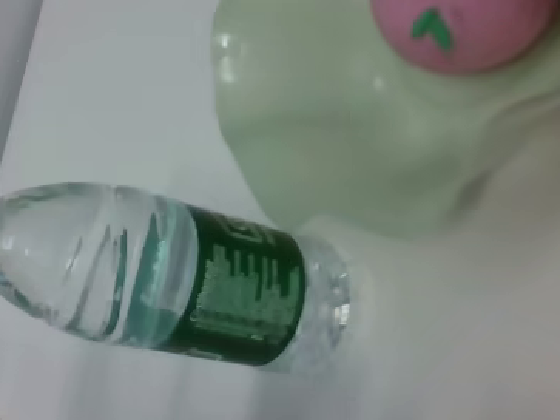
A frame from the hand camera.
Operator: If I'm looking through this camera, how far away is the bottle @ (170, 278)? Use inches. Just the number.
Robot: 13
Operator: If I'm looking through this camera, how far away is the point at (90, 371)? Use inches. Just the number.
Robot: 22
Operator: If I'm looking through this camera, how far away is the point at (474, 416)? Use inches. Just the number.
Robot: 13
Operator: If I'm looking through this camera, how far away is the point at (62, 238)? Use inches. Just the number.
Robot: 13
